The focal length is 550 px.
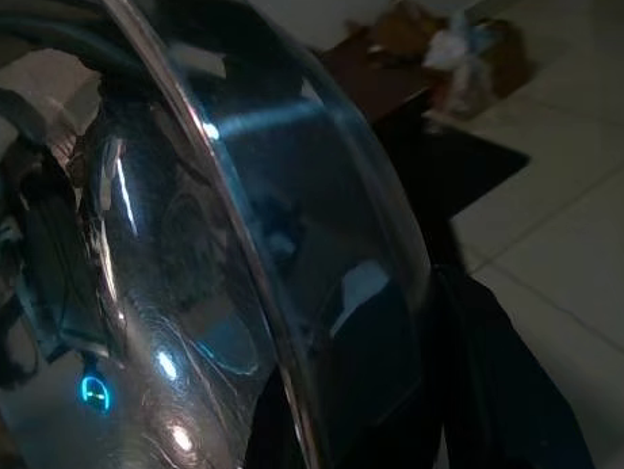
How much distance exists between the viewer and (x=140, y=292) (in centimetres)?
16.0

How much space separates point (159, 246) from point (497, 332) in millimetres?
101

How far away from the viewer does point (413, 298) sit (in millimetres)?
74

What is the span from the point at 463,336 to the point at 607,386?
0.931 m

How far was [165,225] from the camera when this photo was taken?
14.7 centimetres

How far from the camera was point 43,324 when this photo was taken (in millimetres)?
173

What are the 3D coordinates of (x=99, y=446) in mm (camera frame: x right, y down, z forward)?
(-63, 63, 169)

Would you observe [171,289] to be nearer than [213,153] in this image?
No

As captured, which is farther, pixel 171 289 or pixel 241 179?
pixel 171 289

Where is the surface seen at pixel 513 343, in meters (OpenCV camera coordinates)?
(0.028, 0.015, 0.075)

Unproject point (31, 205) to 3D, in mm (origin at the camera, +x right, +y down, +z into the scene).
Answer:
(-82, -9, 165)

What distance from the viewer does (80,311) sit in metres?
0.171

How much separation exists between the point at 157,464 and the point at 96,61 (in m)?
0.113

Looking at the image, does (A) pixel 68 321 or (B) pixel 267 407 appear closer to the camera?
(B) pixel 267 407

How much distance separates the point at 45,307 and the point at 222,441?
0.069 meters

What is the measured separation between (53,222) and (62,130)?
0.101ft

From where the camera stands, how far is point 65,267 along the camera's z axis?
168mm

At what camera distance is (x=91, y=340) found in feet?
0.569

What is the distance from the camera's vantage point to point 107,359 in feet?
0.568

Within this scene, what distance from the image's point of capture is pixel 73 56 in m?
0.130

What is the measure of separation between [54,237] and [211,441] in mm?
75
